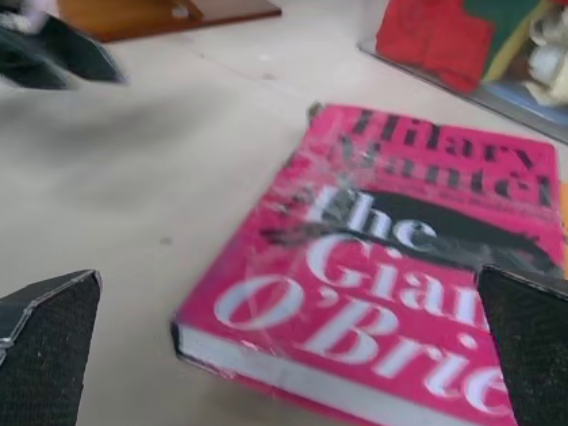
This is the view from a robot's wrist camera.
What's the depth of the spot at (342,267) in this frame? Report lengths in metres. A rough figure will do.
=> around 0.24 m
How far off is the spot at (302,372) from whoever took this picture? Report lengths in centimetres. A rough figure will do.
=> around 21 cm
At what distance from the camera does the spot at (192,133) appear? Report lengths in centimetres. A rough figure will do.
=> around 42 cm
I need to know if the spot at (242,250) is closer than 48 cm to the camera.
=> yes
